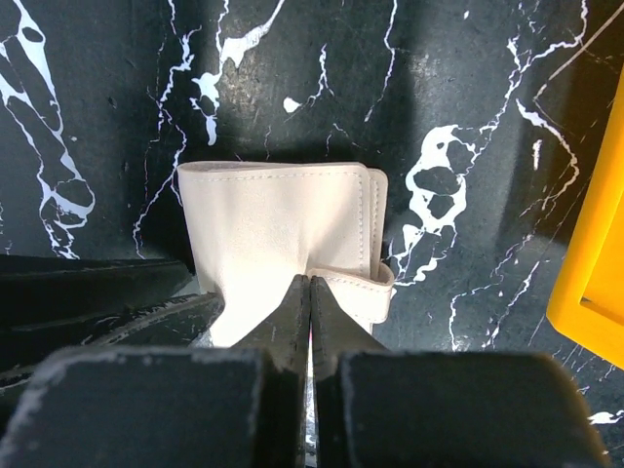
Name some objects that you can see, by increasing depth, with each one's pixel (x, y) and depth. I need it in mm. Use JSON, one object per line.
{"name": "yellow plastic tray", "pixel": [586, 305], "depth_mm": 124}
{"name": "beige leather wallet", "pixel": [253, 227], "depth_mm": 150}

